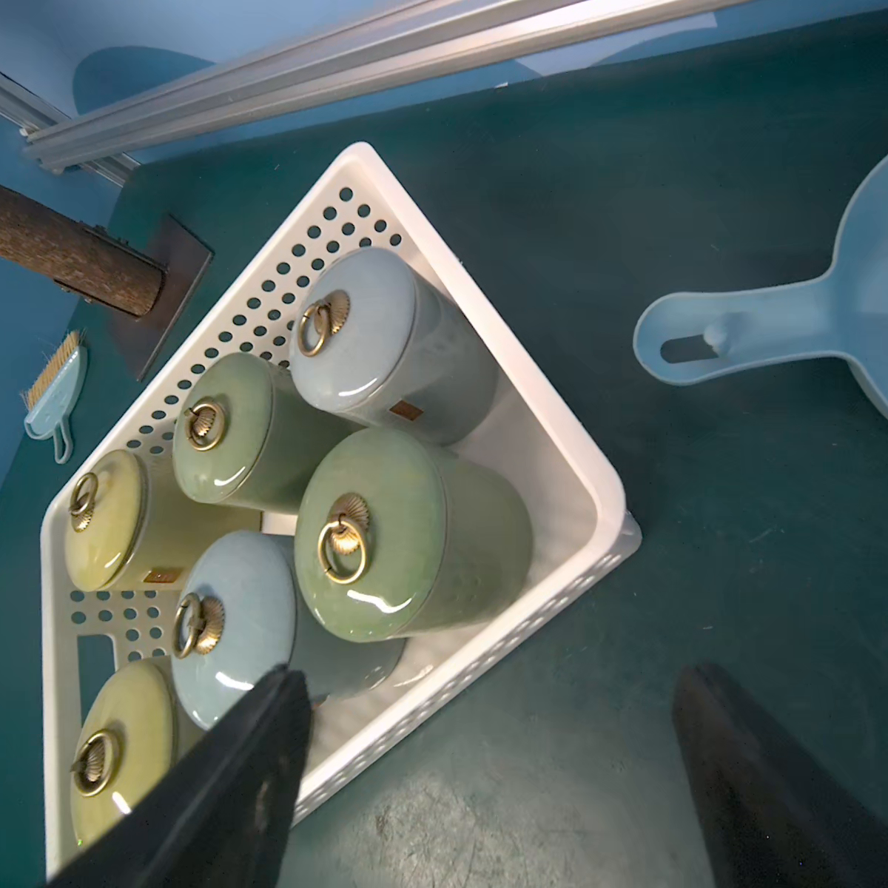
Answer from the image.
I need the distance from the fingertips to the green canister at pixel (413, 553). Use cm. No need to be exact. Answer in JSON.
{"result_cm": 9}
